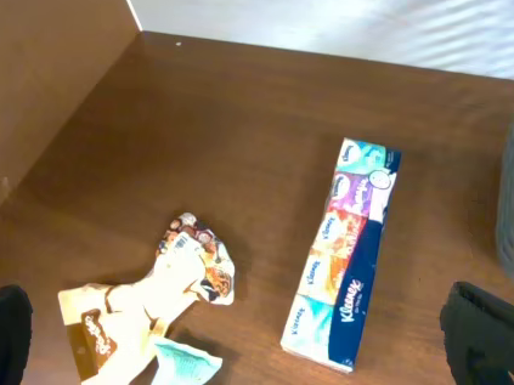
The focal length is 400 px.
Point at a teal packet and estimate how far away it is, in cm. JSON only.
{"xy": [191, 366], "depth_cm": 42.5}
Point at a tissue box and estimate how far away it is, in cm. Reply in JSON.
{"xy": [328, 312], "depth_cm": 40.2}
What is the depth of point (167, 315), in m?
0.477
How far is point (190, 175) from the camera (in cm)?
60.1
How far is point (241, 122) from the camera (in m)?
0.646
